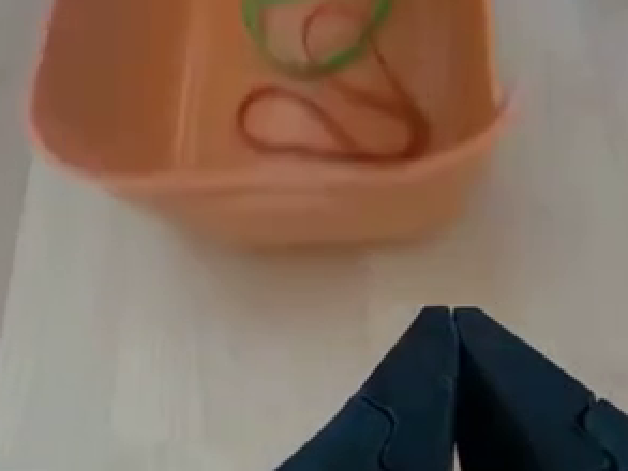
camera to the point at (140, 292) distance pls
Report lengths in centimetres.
26.6 cm from the camera.
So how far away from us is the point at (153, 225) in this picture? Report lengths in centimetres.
Roughly 27.6 cm.
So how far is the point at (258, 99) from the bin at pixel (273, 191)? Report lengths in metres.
Close to 0.094 m.
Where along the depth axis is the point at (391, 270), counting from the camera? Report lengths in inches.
Looks like 9.9 in.
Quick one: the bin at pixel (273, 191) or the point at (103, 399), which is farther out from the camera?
the point at (103, 399)
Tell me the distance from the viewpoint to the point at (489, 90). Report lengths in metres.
About 0.214 m.
